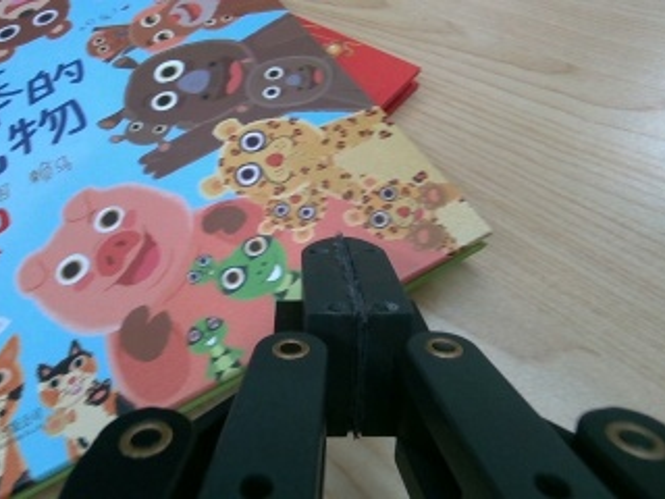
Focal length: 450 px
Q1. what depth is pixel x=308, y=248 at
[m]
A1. 0.095 m

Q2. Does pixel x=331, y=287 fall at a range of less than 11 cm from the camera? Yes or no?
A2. Yes

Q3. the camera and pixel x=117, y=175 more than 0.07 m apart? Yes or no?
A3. Yes

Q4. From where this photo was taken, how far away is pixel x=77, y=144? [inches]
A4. 5.9 in

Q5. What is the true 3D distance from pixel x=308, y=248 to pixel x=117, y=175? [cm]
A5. 8.3 cm

